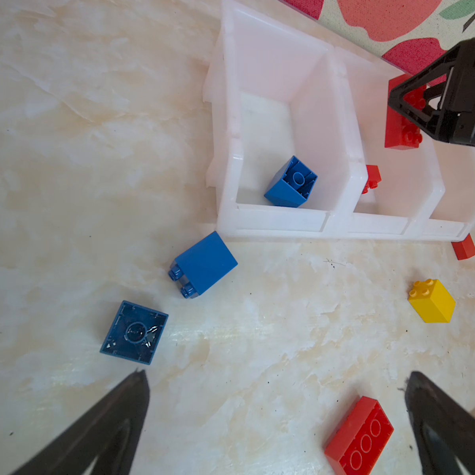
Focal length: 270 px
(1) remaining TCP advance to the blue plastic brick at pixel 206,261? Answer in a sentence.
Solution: In the pointing direction, the distance still to close between the jaws and the blue plastic brick at pixel 206,261 is 11.4 cm.
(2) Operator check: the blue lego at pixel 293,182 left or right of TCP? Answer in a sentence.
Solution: Relative to the gripper, the blue lego at pixel 293,182 is on the right.
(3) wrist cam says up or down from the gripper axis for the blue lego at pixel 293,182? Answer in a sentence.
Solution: From the wrist cam's viewpoint, getting the tool on the blue lego at pixel 293,182 means going up.
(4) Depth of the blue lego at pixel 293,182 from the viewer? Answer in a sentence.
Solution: The estimated depth of the blue lego at pixel 293,182 from the camera is 25.3 cm.
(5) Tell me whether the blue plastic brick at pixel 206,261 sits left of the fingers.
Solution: Yes.
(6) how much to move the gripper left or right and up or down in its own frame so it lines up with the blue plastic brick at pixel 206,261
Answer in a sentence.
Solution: The alignment correction needed for the blue plastic brick at pixel 206,261 in the gripper frame is 5.2 cm left and 2.4 cm down.
